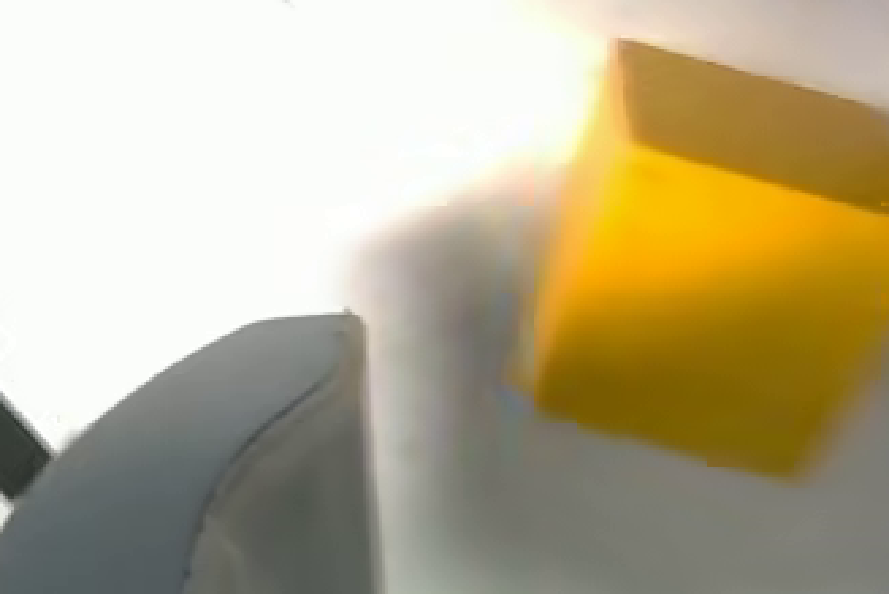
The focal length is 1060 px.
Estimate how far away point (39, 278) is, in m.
0.193
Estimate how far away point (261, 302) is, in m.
0.188
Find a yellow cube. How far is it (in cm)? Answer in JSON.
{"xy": [725, 275], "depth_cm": 12.8}
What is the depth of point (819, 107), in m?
0.146
